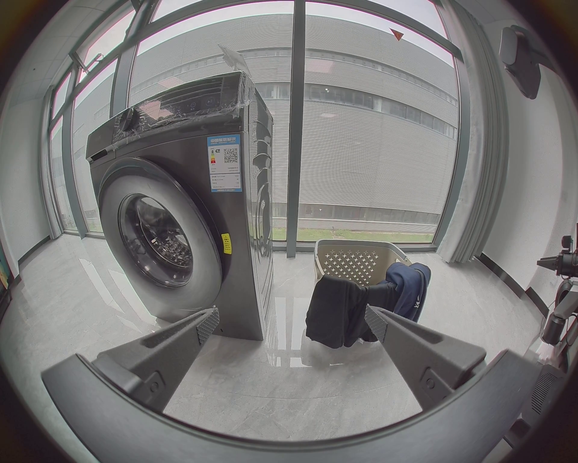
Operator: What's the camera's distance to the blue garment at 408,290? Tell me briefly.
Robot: I'd estimate 0.401 metres.
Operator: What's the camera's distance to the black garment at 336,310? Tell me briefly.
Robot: I'd estimate 0.429 metres.
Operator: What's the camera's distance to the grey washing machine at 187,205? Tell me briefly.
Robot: I'd estimate 0.270 metres.
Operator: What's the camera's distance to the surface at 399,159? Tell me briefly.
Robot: I'd estimate 0.960 metres.
